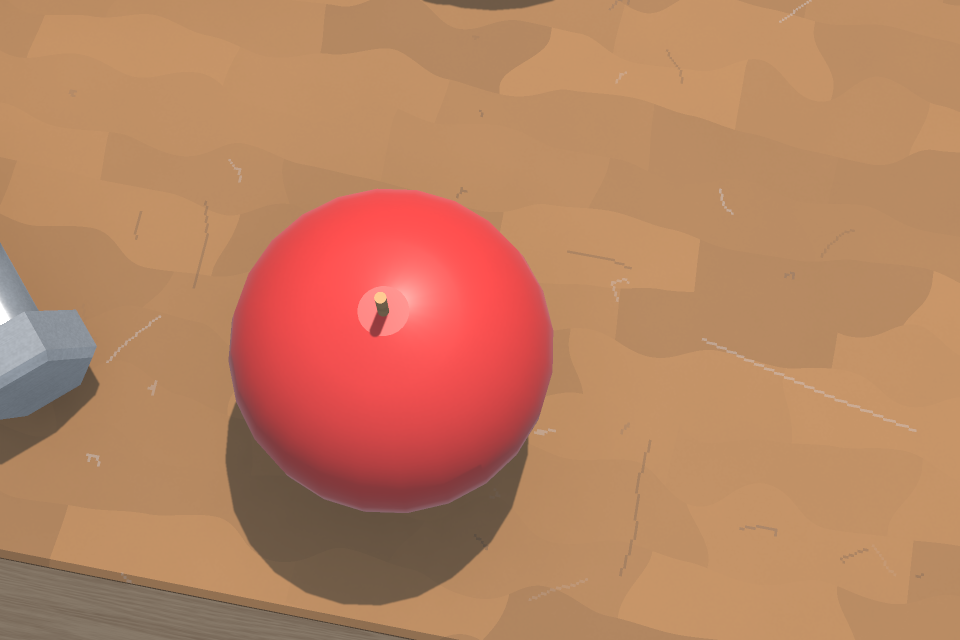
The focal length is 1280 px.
range to pixel 347,434 = 27.4 cm
pixel 554,308 observed depth = 34.7 cm
direct distance pixel 661,457–pixel 554,308 = 4.9 cm
